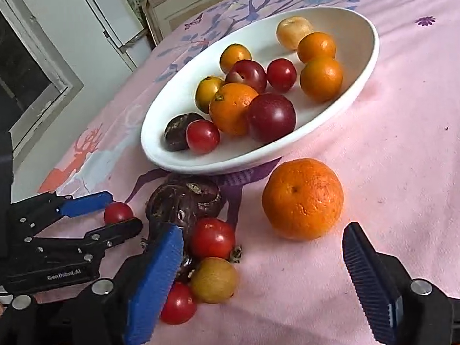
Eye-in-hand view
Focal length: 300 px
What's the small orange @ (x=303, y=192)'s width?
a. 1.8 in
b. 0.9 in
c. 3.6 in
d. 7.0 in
a
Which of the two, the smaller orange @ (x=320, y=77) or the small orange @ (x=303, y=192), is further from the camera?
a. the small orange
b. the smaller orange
b
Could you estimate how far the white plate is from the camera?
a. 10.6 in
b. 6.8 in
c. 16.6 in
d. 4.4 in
a
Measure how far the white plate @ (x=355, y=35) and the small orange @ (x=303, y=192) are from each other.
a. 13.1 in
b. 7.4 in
b
